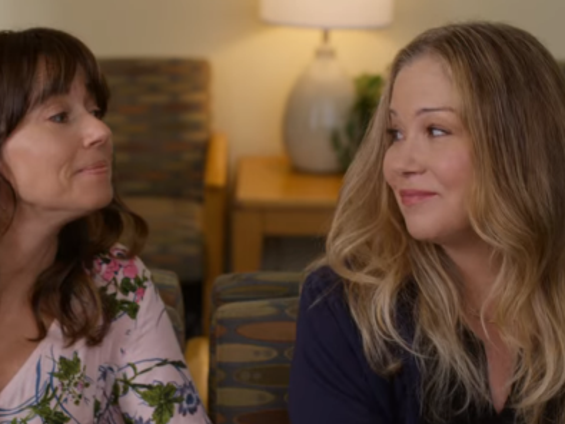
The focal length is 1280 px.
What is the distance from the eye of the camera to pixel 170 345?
180cm

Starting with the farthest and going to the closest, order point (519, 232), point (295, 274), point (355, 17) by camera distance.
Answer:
point (355, 17) > point (295, 274) > point (519, 232)

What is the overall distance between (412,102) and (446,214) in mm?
152

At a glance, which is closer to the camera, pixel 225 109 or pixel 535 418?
pixel 535 418

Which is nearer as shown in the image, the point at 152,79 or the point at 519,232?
the point at 519,232

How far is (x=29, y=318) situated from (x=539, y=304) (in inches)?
27.5

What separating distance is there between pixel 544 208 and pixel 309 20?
2305 mm

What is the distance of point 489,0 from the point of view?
426cm

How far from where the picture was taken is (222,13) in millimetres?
4249

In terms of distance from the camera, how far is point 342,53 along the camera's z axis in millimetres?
4317

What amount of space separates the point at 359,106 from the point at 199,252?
74cm

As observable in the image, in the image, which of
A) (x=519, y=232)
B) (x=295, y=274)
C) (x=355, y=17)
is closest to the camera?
(x=519, y=232)

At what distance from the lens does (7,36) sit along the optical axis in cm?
174

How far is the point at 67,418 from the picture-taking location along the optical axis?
173 cm

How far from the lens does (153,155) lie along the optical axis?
4.14m

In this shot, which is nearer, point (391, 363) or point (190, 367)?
point (391, 363)

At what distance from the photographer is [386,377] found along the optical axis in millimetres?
1653

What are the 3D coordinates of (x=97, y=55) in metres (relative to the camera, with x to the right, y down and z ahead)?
(-0.61, -0.51, 4.20)

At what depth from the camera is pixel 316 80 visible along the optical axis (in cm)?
403

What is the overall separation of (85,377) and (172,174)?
7.97ft

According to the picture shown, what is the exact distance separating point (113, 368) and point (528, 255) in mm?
592

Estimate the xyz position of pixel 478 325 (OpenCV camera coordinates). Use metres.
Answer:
(0.26, 0.15, 1.73)

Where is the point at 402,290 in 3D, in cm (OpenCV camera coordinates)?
(16, 10, 171)
